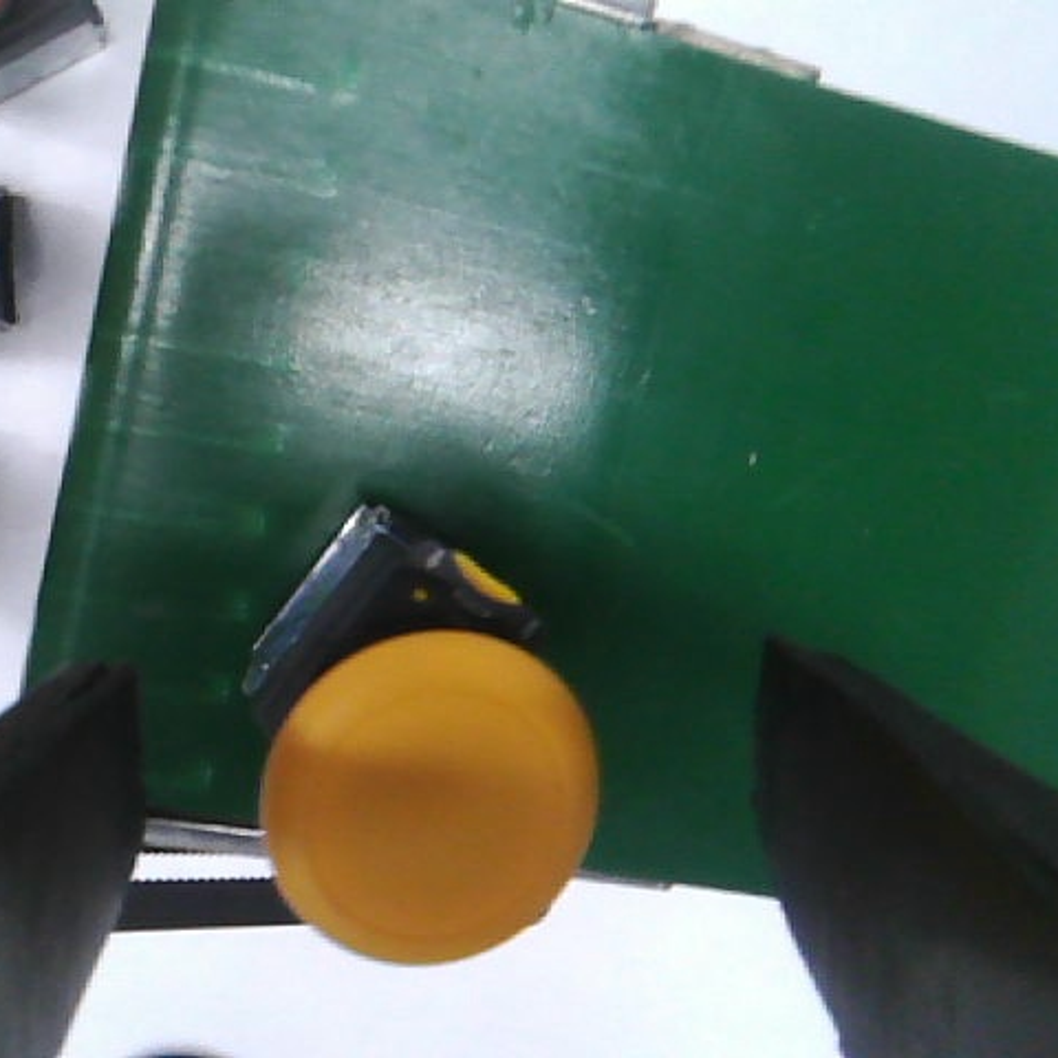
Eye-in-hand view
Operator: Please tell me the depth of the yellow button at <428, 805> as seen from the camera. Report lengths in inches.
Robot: 5.3in.
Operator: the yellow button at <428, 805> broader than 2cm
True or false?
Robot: True.
